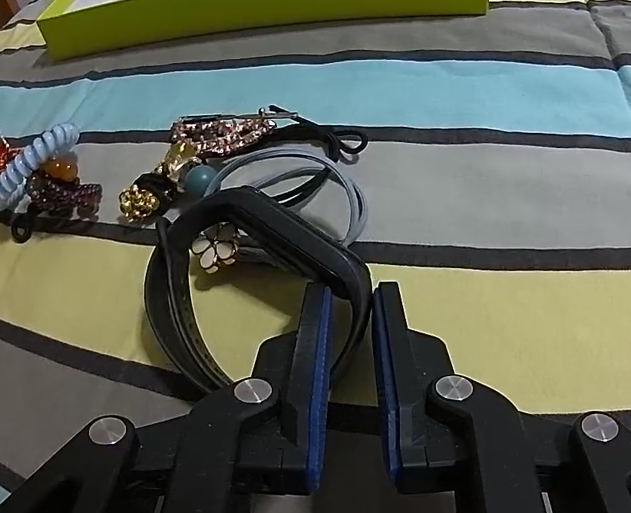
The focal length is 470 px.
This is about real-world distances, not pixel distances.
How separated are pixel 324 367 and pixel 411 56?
0.160 meters

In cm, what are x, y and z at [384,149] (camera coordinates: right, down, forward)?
(2.6, -3.9, 16.9)

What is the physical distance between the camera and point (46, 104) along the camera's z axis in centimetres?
24.0

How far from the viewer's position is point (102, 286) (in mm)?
160

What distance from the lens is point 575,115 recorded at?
160mm

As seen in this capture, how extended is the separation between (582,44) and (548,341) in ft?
0.486

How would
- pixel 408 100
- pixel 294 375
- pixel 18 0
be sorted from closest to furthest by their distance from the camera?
1. pixel 294 375
2. pixel 408 100
3. pixel 18 0

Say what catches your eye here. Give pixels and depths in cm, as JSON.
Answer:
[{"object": "black headband", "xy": [289, 228], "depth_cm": 12.9}]

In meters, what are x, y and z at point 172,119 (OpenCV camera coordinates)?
(-0.067, -0.061, 0.205)

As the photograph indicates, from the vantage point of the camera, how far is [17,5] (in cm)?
83.0

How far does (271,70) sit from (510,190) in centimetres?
12.6

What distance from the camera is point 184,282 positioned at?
0.458ft

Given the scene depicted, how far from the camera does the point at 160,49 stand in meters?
0.244

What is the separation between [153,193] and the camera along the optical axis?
16.9cm

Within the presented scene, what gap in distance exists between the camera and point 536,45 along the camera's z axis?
185 millimetres

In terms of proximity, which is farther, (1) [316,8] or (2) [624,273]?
(1) [316,8]

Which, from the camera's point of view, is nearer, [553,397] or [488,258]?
[553,397]
